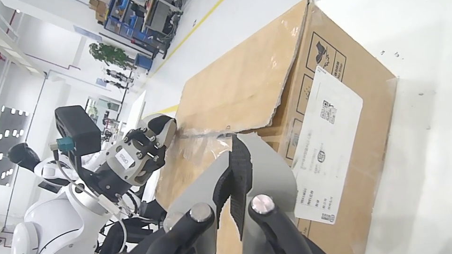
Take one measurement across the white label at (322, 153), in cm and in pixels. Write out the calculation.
Actual span ≈ 12.6 cm
Edges: (307, 219), (340, 81)
Apparent span = √((340 - 307)² + (219 - 81)²) = 142 px
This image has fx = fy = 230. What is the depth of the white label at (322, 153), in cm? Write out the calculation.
Distance from the camera = focal length · actual span / apparent span = 230 · 12.6 / 142 = 20.4 cm
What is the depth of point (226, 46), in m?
2.381
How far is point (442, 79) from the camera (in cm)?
21.7
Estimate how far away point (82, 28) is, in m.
4.850
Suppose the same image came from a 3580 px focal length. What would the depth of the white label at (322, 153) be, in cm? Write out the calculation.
Distance from the camera = focal length · actual span / apparent span = 3580 · 12.6 / 142 = 317.7 cm
